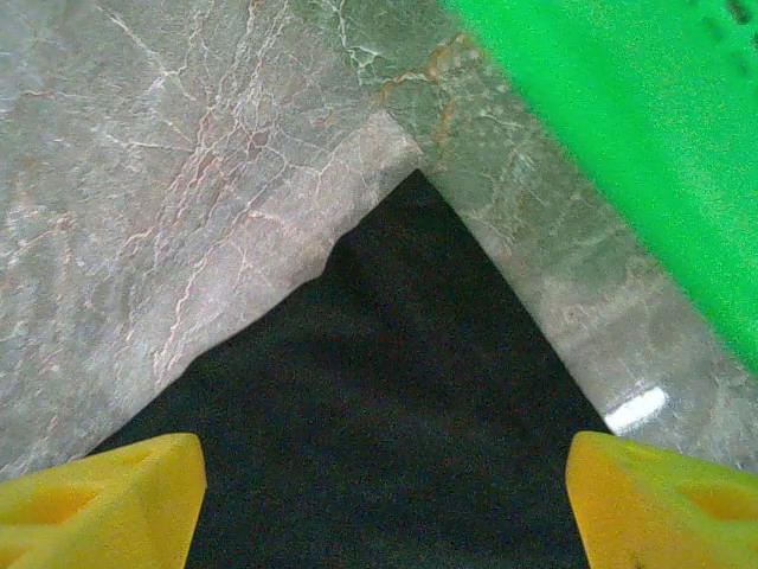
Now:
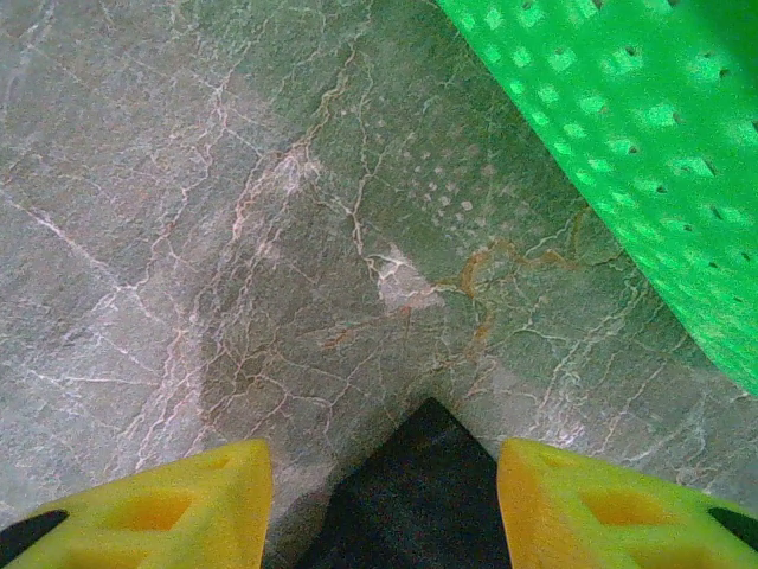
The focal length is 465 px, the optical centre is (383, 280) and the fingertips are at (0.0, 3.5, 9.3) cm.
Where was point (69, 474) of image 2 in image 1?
[133, 218]
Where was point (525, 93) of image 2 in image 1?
out of view
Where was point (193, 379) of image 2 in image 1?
[217, 148]
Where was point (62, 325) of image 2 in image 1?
[128, 101]
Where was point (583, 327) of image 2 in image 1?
[537, 116]
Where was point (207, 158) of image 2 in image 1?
out of view
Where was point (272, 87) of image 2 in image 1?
out of view
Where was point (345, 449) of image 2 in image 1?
[330, 213]
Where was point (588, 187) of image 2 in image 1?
out of view
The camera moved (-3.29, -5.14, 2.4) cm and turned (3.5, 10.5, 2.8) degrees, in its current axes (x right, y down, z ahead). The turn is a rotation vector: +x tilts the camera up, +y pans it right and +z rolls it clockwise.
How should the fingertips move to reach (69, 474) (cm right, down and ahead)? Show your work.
Same point in image 1: (133, 218)
Lens distortion: small
Without the rotation = (133, 218) rotated by (-3.5, -10.5, -2.8) degrees = (9, 257)
Disparity in y = 257 − 474 = -217 px
Pixels from centre = 257 − 280 = -23 px
Depth = (focal length × move down − pixels from centre × move ahead) / disparity = (465 × (-5.14) − (-23) × 2.4) / (-217) = (-2390.1 − (-55.2)) / (-217) = -2334.9 / (-217) = 10.8 cm
Right of the camera = (x − centre x) × depth / focal length = (69 − 383) × 10.8 / 465 = -7.3 cm
Down from the camera = (y − centre y) × depth / focal length = (474 − 280) × 10.8 / 465 = 4.5 cm
Offset = (right, down, depth) − fingertips = (-7.3, 4.5, 10.8) − (0.0, 3.5, 9.3) = (-7.3, 1.0, 1.5) cm
If I closed now, would that point be between the fingertips? no
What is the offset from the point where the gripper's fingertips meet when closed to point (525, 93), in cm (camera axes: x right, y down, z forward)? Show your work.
Same point in image 1: out of view, so can't triangulate
Depth by eye ≈ 9.2 cm
Right of the camera = (x − centre x) × depth / focal length = (525 − 383) × 9.2 / 465 = 2.8 cm
Down from the camera = (y − centre y) × depth / focal length = (93 − 280) × 9.2 / 465 = -3.7 cm
Offset = (right, down, depth) − fingertips = (2.8, -3.7, 9.2) − (0.0, 3.5, 9.3) = (2.8, -7.2, -0.1) cm
If I closed now, would that point be between the fingertips? no
